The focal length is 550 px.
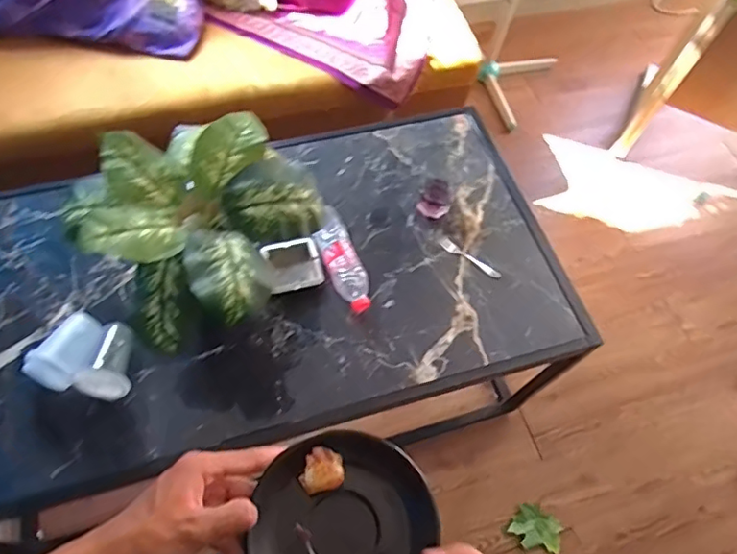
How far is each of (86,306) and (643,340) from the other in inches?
59.92

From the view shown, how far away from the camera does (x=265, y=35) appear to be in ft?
4.912

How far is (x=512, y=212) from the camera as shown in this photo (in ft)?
3.894

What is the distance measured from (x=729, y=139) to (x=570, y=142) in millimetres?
601

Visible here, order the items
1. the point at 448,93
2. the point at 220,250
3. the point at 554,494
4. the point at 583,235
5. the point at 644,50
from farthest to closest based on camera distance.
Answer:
1. the point at 644,50
2. the point at 583,235
3. the point at 448,93
4. the point at 554,494
5. the point at 220,250

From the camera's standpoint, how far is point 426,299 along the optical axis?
42.55 inches

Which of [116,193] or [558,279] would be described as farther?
[558,279]

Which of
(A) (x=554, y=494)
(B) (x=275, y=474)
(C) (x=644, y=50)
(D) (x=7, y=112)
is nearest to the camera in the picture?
(B) (x=275, y=474)

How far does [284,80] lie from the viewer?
1.420m

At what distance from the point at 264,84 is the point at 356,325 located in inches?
29.70

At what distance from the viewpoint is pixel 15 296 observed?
39.54 inches

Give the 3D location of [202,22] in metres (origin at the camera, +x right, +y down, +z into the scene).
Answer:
(-0.455, -0.694, 1.452)

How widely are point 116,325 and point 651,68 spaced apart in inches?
82.22

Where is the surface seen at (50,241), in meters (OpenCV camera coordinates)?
(-0.631, -0.070, 1.054)

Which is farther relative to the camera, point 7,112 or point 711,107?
point 711,107

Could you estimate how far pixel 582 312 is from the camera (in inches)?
42.90

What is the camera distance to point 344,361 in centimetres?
100.5

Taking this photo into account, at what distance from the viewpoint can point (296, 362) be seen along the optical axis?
0.994m

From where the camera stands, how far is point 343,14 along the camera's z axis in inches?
60.89

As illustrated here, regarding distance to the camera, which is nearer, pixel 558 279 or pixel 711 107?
pixel 558 279

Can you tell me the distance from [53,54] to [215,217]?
2.936 ft

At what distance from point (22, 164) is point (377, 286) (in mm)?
1067

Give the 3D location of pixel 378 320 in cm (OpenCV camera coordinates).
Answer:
(1.8, 8.2, 104.6)
